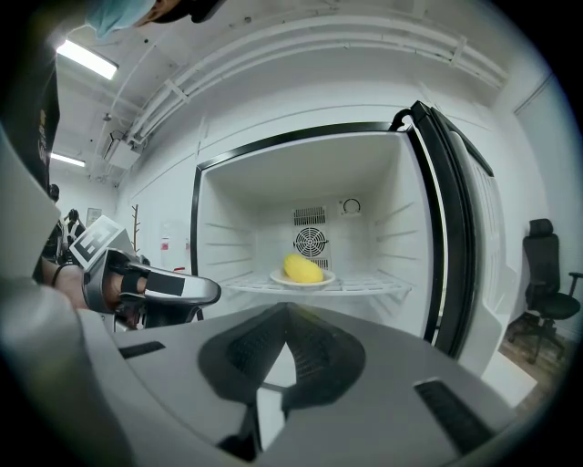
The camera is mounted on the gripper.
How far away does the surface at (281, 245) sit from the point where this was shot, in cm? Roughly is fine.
40
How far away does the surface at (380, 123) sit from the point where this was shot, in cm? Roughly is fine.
15
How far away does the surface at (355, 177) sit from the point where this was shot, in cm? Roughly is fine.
27
